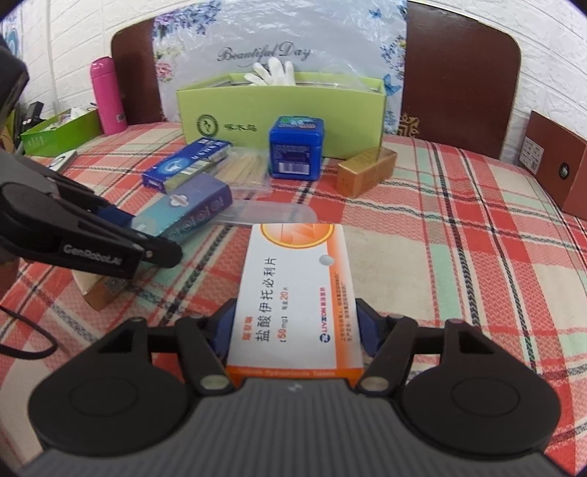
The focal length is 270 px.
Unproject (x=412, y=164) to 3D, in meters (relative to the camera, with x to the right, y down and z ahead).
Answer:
(0.153, -0.094, 0.323)

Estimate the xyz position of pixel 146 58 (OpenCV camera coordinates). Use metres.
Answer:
(-0.319, -0.387, 0.432)

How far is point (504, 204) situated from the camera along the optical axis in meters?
0.262

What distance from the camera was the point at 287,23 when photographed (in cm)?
34.8

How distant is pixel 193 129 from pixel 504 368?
0.405m

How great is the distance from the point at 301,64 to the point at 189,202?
0.337 meters

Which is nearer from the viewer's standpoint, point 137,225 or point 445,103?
point 137,225

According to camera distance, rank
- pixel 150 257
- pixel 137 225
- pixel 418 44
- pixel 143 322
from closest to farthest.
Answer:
pixel 143 322
pixel 150 257
pixel 137 225
pixel 418 44

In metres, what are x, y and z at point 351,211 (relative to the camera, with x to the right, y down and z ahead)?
(0.053, -0.024, 0.249)

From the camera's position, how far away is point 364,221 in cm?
23.9

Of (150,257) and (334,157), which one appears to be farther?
(334,157)

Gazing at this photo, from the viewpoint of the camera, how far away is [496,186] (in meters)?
0.288

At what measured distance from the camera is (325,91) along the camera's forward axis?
27.2 centimetres

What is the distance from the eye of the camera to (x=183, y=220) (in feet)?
0.642

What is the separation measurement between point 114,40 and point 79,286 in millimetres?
643

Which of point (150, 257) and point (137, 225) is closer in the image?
point (150, 257)

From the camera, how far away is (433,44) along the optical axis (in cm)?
30.7

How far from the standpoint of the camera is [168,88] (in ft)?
1.530

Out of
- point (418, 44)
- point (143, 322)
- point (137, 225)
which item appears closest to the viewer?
point (143, 322)

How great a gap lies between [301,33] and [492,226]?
39.6 cm

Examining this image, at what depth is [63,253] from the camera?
8.7 cm

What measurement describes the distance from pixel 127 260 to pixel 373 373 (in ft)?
0.405

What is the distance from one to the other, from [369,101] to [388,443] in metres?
0.302
